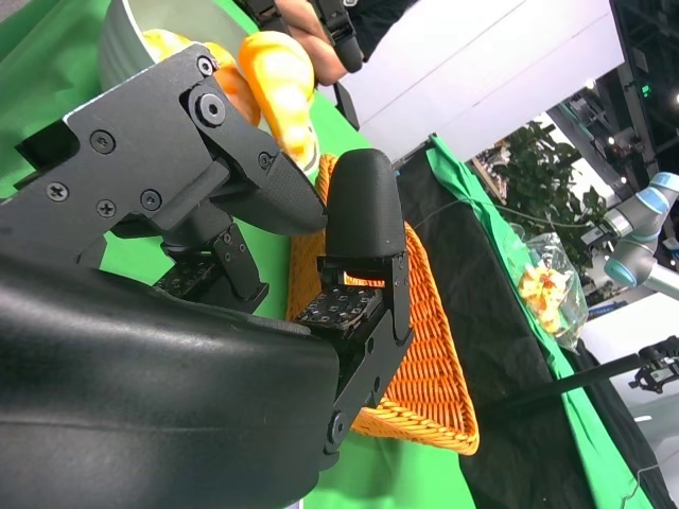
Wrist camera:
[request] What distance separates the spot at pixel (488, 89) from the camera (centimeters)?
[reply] The depth is 247.3 cm.
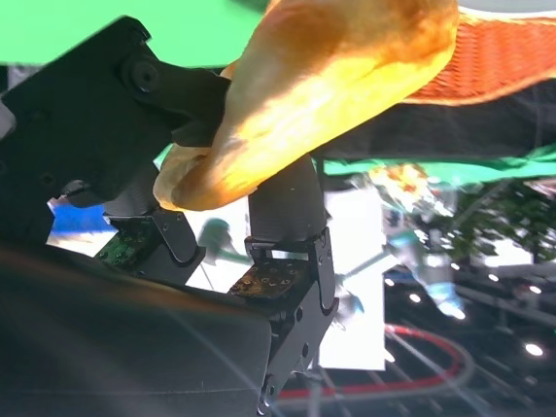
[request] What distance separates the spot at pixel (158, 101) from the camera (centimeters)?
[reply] The depth is 7.5 cm.
